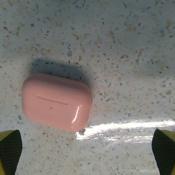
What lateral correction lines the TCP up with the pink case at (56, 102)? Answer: Left by 2.3 centimetres.
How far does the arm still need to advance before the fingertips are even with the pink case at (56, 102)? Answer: 3.4 centimetres.
